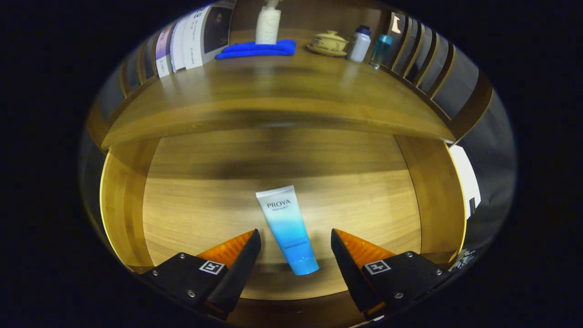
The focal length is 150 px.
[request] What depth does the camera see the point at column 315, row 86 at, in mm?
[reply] Maybe 119 mm.
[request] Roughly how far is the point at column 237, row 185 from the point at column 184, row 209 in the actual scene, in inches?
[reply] I get 3.7 in.
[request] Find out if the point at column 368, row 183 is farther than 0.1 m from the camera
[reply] Yes
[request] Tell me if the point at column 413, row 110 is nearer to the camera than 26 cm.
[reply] Yes
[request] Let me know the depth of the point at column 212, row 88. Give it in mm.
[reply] That's 105 mm.
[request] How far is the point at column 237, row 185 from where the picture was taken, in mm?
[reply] I'd say 185 mm.
